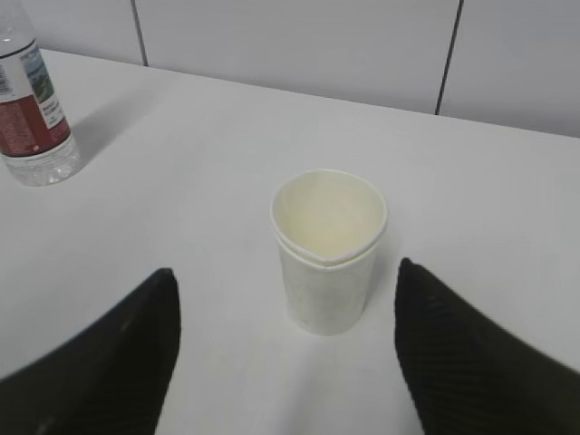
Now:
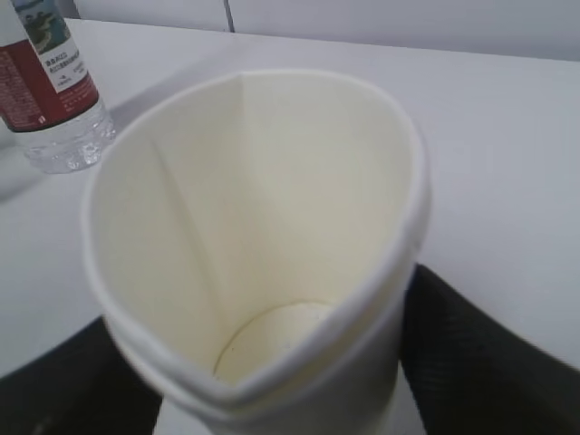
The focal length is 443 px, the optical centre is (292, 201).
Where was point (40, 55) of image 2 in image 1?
[39, 104]
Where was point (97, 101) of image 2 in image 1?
[70, 132]
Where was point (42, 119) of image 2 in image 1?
[36, 147]
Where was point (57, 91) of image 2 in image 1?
[48, 127]
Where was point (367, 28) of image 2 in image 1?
[257, 76]
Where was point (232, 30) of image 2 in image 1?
[146, 63]
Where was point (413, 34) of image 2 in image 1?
[289, 83]
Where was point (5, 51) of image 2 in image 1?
[17, 102]
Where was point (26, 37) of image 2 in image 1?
[32, 93]
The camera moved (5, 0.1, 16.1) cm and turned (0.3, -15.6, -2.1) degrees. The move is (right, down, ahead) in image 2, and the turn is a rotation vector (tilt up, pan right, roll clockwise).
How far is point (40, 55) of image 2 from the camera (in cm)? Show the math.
Match in image 1: (39, 104)
Lens distortion: small
Without the rotation = (39, 104) rotated by (-0.3, 15.6, 2.1) degrees = (184, 110)
Disparity in x = 184 - 40 = 144 px
Pixels from centre = 184 - 292 = -108 px
Depth = (focal length * move right - pixels from centre * move ahead) / disparity = (443 * 5 - (-108) * 16.1) / 144 = (2215 - (-1738.8)) / 144 = 3953.8 / 144 = 27.5 cm
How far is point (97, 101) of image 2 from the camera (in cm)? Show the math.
Match in image 1: (70, 132)
Lens distortion: small
Without the rotation = (70, 132) rotated by (-0.3, 15.6, 2.1) degrees = (208, 135)
Disparity in x = 208 - 97 = 111 px
Pixels from centre = 208 - 292 = -84 px
Depth = (focal length * move right - pixels from centre * move ahead) / disparity = (443 * 5 - (-84) * 16.1) / 111 = (2215 - (-1352.4)) / 111 = 3567.4 / 111 = 32.1 cm
